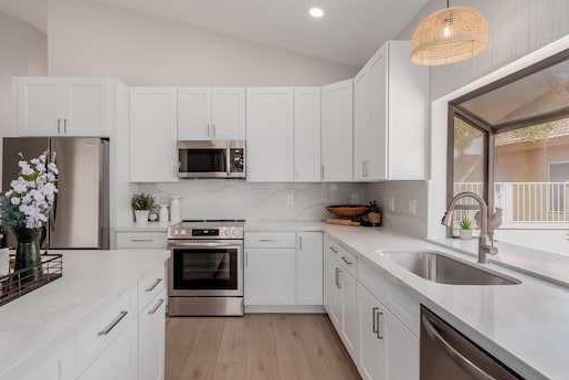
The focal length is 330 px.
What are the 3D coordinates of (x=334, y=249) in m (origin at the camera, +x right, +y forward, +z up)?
(0.42, 2.92, -0.51)

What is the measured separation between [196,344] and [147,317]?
3.85ft

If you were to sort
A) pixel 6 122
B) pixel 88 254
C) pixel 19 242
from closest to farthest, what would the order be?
pixel 19 242 < pixel 88 254 < pixel 6 122

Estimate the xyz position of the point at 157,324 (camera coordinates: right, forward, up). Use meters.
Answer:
(-0.72, 1.82, -0.76)

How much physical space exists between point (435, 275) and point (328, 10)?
2269mm

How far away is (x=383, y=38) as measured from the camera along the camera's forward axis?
318 cm

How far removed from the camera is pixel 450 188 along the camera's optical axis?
2.56 metres

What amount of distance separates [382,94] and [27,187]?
2322 mm

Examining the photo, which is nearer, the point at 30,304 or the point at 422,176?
the point at 30,304

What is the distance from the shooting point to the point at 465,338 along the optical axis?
1.06 m

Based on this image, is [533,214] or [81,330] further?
[533,214]

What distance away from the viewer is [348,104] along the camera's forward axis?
133 inches

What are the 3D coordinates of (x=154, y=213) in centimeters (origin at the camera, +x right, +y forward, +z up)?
(-149, 367, -27)

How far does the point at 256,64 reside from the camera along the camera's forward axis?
12.6ft

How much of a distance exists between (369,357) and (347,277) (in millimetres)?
598

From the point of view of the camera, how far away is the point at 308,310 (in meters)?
3.39

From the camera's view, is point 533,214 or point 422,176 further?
point 422,176

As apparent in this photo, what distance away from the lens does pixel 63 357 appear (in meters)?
0.92

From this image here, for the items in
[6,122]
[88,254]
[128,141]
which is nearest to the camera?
[88,254]

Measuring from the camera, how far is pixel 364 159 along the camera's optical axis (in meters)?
3.05

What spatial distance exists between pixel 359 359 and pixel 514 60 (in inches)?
73.8

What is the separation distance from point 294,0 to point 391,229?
88.1 inches

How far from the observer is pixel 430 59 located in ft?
5.68
